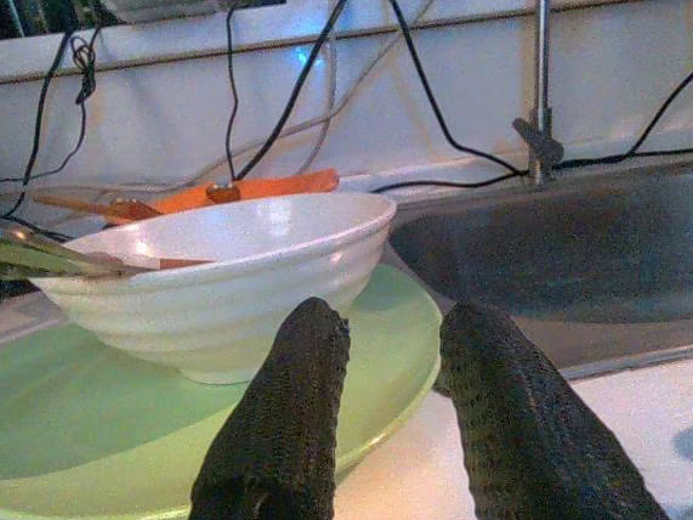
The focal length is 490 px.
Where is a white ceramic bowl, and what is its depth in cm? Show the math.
Pixel: (205, 321)
Opposite edges: (76, 322), (374, 266)
Size in pixels = sqrt((374 - 76)^2 + (322 - 266)^2) = 303 px
Actual size: about 11.6 cm
Depth = focal length * actual size / size in pixels = 490 * 11.6 / 303 = 18.8 cm
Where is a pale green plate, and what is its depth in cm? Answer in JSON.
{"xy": [86, 436], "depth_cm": 18.0}
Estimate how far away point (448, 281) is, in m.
0.554
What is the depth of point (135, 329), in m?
0.171
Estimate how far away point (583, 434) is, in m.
0.063
